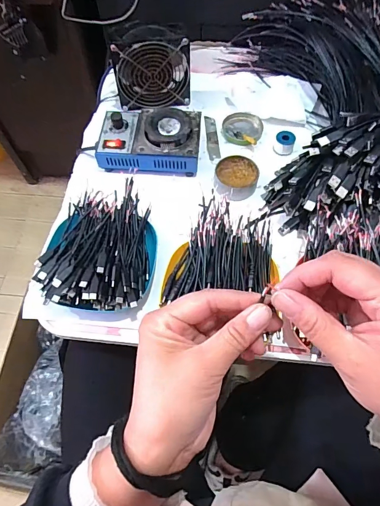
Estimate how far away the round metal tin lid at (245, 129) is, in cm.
59.5
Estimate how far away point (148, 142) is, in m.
0.52
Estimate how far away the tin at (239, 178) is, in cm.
53.3
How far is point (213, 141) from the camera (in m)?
0.59
